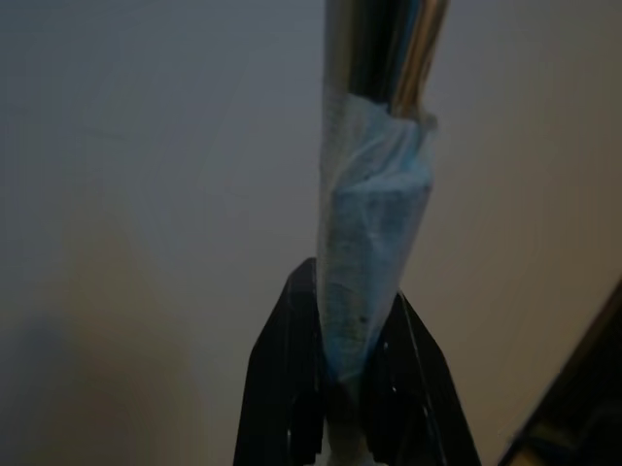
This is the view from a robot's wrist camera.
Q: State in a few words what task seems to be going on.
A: Gripping and moving a wrapped object
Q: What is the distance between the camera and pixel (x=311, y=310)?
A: Estimated at 7.5 cm.
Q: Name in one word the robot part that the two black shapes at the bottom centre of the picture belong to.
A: Gripper
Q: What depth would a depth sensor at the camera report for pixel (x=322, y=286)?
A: Close to 6.3 cm.
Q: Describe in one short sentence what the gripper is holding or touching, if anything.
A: The gripper is holding a long, thin object with a bluish-white covering.
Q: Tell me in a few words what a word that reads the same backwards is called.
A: A palindrome
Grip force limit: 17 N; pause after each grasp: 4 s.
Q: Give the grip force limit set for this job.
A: 17 N
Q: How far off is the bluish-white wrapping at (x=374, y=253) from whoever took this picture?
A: Maybe 5.9 cm.
